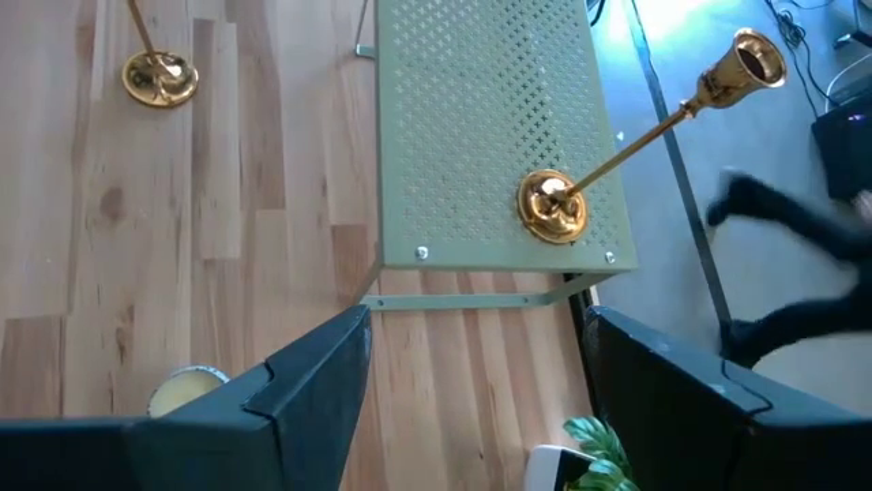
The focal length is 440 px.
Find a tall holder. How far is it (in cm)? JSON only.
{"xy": [750, 70], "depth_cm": 21.1}
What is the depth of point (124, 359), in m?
0.375
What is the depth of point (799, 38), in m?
2.527
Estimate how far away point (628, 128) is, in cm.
190.4
